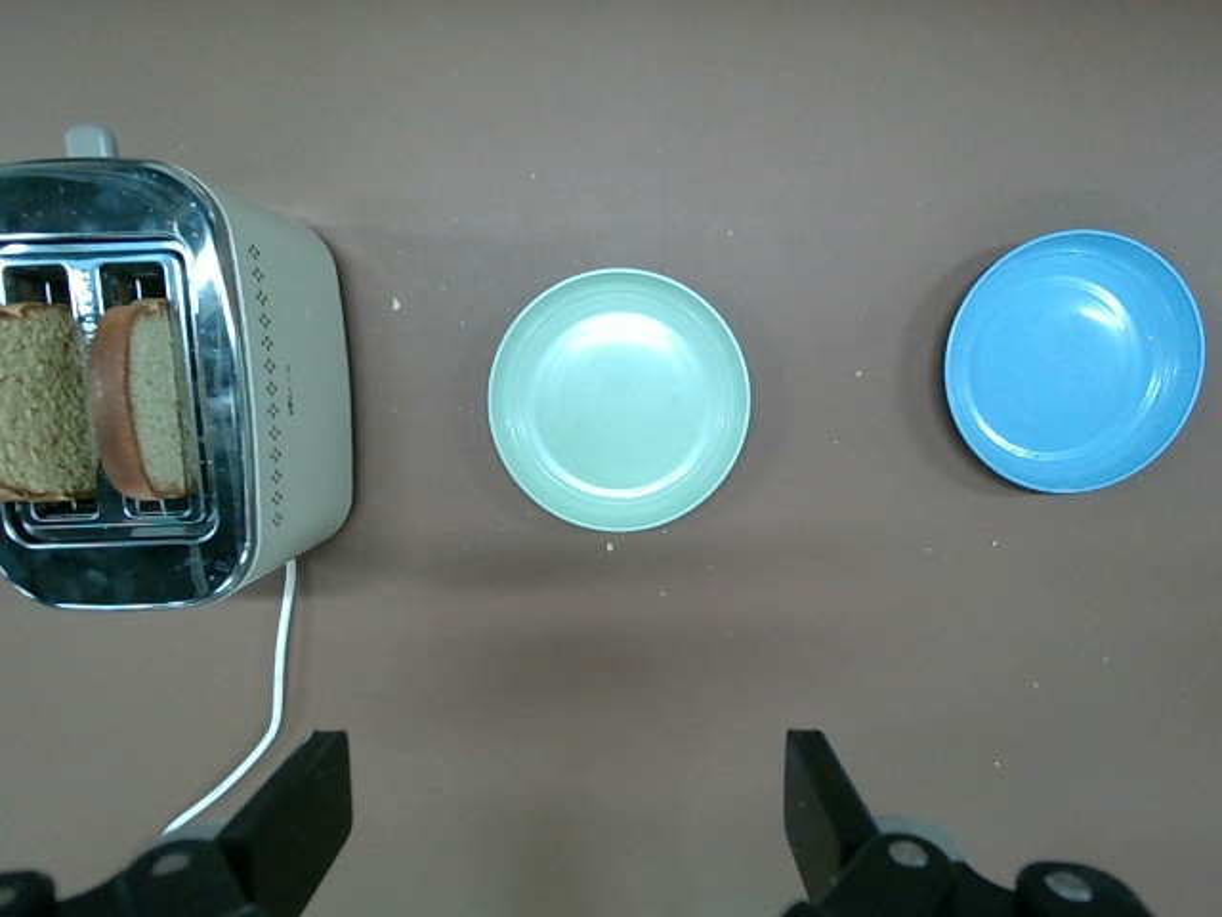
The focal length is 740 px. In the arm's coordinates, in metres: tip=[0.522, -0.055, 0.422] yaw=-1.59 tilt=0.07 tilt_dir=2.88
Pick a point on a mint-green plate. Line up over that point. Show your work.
Mint-green plate: pixel (617, 386)
Spot straight below the gripper: (613, 462)
Offset right in the picture ≈ 0.005 m
Offset up in the picture ≈ 0.059 m
Picture right, in the arm's axes = (cos(yaw), sin(yaw)) = (cos(-1.59), sin(-1.59)) = (-0.019, -1.000)
Picture up, in the arm's axes = (-sin(yaw), cos(yaw)) = (1.000, -0.019)
Move = offset right × picture right + offset up × picture up = 0.005 × (-0.019, -1.000) + 0.059 × (1.000, -0.019) = (0.059, -0.006) m
Target = tip + move = (0.522, -0.055) + (0.059, -0.006) = (0.581, -0.061) m
Distance to move = √(0.059² + (-0.006)²) = 0.059 m
Lined up already (within 0.02 m)? 0.059 ≥ 0.02, so no
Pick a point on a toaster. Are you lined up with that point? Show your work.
Toaster: pixel (104, 230)
Spot straight below the gripper: (613, 462)
Offset right in the picture ≈ -0.263 m
Offset up in the picture ≈ 0.156 m
Picture right, in the arm's axes = (cos(yaw), sin(yaw)) = (cos(-1.59), sin(-1.59)) = (-0.019, -1.000)
Picture up, in the arm's axes = (-sin(yaw), cos(yaw)) = (1.000, -0.019)
Move = offset right × picture right + offset up × picture up = -0.263 × (-0.019, -1.000) + 0.156 × (1.000, -0.019) = (0.161, 0.260) m
Target = tip + move = (0.522, -0.055) + (0.161, 0.260) = (0.683, 0.205) m
Distance to move = √(0.161² + 0.260²) = 0.306 m
Lined up (within 0.02 m)? 0.306 ≥ 0.02, so no
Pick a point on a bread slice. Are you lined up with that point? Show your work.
Bread slice: pixel (138, 383)
Spot straight below the gripper: (613, 462)
Offset right in the picture ≈ -0.229 m
Offset up in the picture ≈ 0.076 m
Picture right, in the arm's axes = (cos(yaw), sin(yaw)) = (cos(-1.59), sin(-1.59)) = (-0.019, -1.000)
Picture up, in the arm's axes = (-sin(yaw), cos(yaw)) = (1.000, -0.019)
Move = offset right × picture right + offset up × picture up = -0.229 × (-0.019, -1.000) + 0.076 × (1.000, -0.019) = (0.080, 0.228) m
Target = tip + move = (0.522, -0.055) + (0.080, 0.228) = (0.602, 0.173) m
Distance to move = √(0.080² + 0.228²) = 0.242 m
Lined up (within 0.02 m)? 0.242 ≥ 0.02, so no
